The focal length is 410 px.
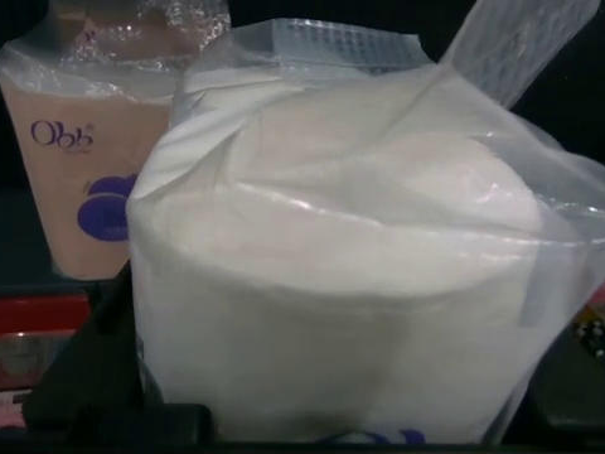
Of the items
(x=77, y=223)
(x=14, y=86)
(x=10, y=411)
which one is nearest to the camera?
(x=14, y=86)

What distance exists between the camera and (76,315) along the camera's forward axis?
1.160 ft

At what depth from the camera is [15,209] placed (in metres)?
0.390

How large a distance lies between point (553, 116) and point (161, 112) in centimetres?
74.3

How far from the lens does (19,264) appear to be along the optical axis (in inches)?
13.91

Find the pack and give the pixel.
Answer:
(363, 279)

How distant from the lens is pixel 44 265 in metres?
0.356

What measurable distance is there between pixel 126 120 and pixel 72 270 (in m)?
0.157

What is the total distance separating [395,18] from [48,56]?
444 millimetres

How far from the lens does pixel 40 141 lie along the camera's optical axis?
249mm

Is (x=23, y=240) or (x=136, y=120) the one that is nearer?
(x=136, y=120)

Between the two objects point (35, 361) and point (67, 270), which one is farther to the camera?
point (35, 361)

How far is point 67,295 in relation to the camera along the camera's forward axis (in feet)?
1.142

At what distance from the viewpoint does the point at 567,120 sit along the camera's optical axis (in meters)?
0.771

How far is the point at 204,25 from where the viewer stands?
0.261 m

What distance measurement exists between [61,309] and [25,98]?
0.199 m

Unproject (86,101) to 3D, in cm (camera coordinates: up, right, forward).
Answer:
(7.6, -13.1, 23.9)

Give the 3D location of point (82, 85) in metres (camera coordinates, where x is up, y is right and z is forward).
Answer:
(0.084, -0.131, 0.234)
